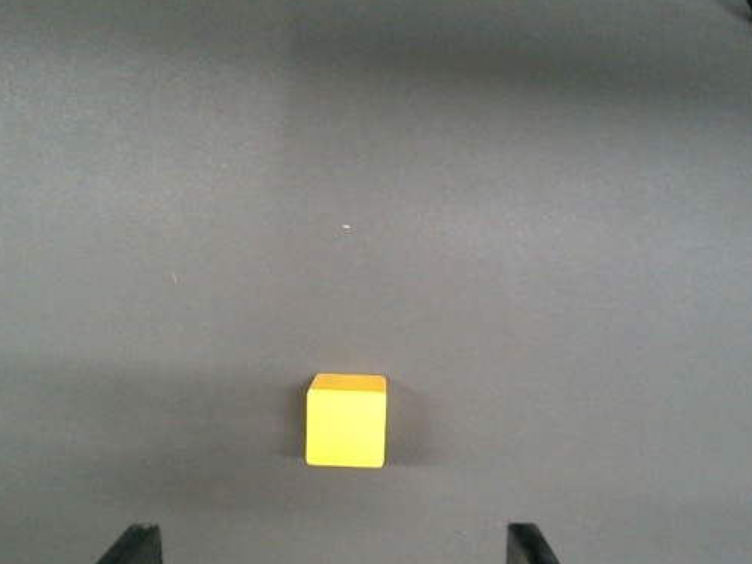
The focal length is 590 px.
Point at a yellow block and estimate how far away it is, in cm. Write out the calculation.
Pixel: (345, 403)
Edges: (308, 419), (385, 422)
Span in the image = √((385 − 308)² + (422 − 419)²) = 77 px
Actual span ≈ 4.9 cm
Depth = focal length × actual span ÷ span in the image = 590 × 4.9 ÷ 77 = 37.5 cm
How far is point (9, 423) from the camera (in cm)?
42.6
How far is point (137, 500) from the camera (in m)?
0.433
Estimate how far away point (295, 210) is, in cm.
39.9
